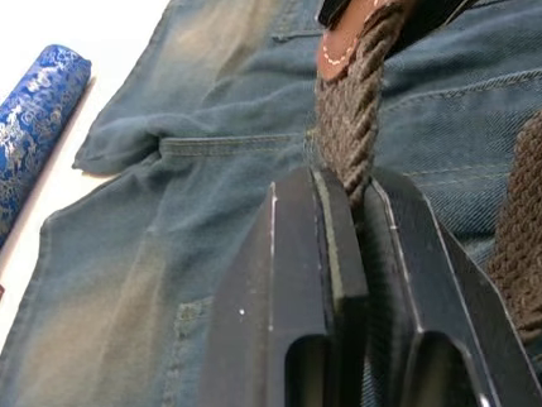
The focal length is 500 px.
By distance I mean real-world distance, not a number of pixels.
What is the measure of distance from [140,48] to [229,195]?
0.32 metres

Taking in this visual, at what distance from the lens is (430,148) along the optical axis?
0.20m

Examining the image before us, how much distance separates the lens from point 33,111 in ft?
1.75

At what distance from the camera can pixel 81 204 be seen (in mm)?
417

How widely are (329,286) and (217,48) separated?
0.36 m

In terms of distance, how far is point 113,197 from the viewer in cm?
38.4

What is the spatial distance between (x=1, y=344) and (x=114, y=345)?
0.617ft

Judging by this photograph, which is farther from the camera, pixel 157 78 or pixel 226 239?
pixel 157 78

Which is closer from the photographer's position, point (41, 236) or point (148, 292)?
point (148, 292)

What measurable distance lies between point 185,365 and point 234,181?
0.10m

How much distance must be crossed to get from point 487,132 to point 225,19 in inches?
11.31

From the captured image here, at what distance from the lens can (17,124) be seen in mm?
524

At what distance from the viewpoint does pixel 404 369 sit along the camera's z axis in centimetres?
6.1

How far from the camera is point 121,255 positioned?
341 mm

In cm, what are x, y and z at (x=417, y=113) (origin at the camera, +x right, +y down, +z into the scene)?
(6.4, -4.0, 21.0)

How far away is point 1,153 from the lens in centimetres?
50.9

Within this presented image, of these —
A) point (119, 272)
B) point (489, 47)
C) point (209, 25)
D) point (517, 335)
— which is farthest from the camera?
point (209, 25)

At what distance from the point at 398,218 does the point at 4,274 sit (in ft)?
1.67

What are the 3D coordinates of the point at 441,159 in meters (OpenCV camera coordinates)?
(0.067, -0.017, 0.191)

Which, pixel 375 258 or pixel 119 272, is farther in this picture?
pixel 119 272

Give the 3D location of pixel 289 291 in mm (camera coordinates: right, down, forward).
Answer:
(2, 11, 61)

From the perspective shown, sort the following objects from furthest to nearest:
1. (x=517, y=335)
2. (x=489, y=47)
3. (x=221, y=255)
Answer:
(x=221, y=255)
(x=489, y=47)
(x=517, y=335)

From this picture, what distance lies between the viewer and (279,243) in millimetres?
67
